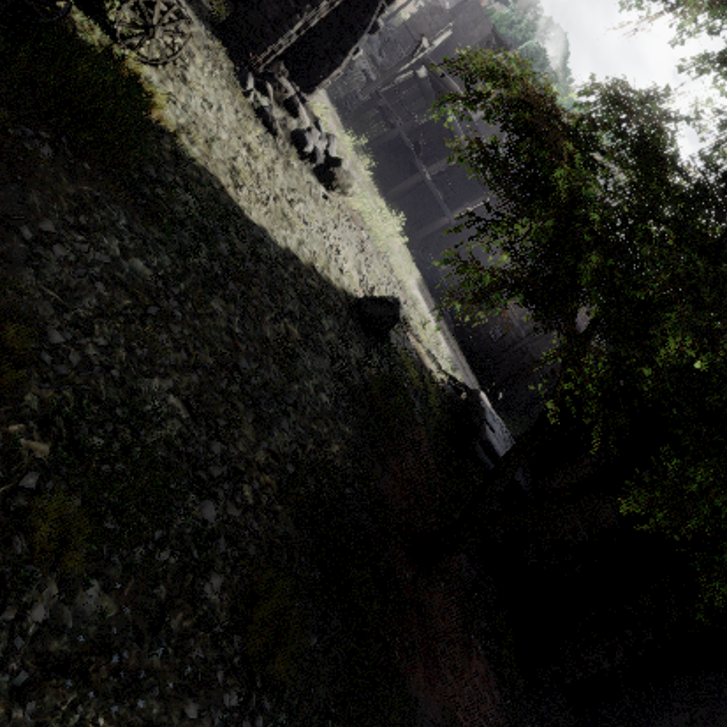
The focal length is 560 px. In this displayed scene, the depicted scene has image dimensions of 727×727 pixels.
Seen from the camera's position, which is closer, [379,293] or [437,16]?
[379,293]

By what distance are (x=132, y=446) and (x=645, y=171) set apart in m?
8.62

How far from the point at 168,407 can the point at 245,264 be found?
12.0 feet

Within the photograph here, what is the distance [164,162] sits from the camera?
8.41m

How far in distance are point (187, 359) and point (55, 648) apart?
136 inches

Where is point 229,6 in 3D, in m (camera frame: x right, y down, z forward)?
(-3.65, -9.80, 14.75)

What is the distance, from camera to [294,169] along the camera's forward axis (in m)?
13.9

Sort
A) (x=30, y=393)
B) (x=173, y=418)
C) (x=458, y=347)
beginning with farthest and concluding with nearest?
(x=458, y=347) > (x=173, y=418) > (x=30, y=393)

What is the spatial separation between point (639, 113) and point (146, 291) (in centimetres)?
742

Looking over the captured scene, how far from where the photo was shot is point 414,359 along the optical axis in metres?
15.9

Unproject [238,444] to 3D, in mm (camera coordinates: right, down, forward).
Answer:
(-1538, 965, 7031)

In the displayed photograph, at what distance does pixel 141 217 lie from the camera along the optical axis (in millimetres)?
7369

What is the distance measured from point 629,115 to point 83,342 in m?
8.81

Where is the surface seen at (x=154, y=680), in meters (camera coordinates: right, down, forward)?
(-1.66, 2.49, 4.66)

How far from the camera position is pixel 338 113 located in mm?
24249

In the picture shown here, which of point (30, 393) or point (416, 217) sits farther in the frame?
point (416, 217)

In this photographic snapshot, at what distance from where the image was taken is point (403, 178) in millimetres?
27854

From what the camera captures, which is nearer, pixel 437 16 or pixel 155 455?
pixel 155 455

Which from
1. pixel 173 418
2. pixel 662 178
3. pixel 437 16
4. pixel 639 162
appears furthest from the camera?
pixel 437 16

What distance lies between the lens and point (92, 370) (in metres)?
5.54

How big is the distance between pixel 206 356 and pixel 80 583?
3.33 m

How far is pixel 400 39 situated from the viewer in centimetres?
5222

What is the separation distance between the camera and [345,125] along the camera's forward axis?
23.6 m
